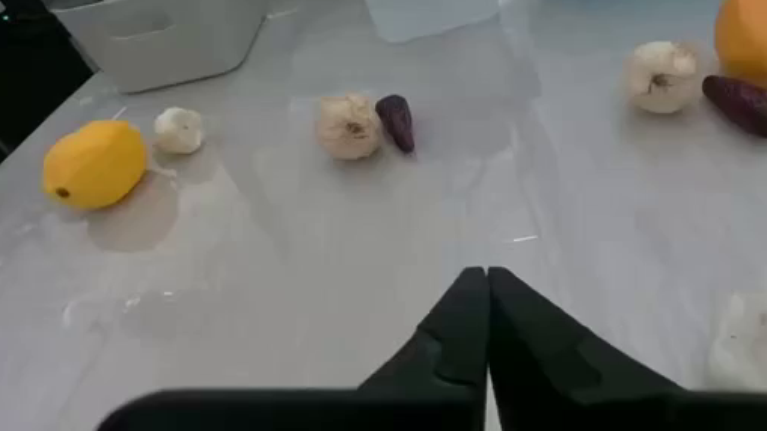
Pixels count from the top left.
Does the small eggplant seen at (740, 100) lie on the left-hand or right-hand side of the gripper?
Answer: right
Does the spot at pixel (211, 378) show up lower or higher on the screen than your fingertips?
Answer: lower
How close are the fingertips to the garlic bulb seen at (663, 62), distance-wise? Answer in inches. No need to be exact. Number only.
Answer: 9
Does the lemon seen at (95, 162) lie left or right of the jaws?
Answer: left
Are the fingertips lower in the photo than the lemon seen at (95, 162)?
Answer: yes
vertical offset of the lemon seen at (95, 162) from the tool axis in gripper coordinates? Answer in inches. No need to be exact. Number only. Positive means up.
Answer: -1
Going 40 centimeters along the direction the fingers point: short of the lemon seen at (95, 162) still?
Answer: no
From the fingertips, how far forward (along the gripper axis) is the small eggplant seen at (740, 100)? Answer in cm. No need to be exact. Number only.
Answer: 17
